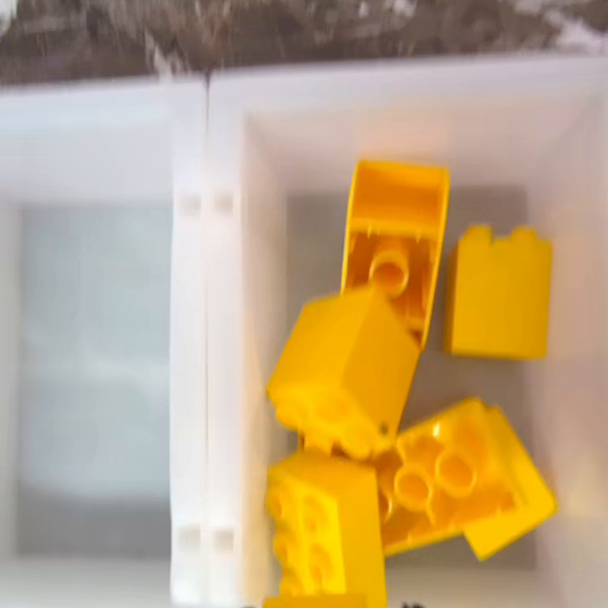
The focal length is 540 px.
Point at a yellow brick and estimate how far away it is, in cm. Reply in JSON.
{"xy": [502, 273], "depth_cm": 18.7}
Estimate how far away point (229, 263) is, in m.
0.15
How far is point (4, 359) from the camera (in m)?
0.23
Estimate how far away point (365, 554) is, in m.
0.17
